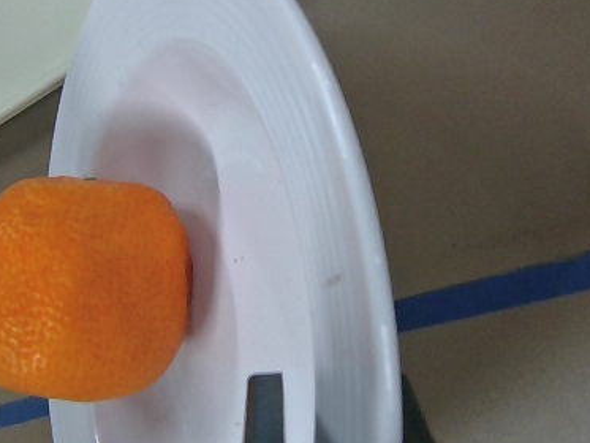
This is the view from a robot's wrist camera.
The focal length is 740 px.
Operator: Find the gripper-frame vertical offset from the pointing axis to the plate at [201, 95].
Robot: up by 6.9 cm
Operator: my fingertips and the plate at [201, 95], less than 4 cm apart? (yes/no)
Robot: no
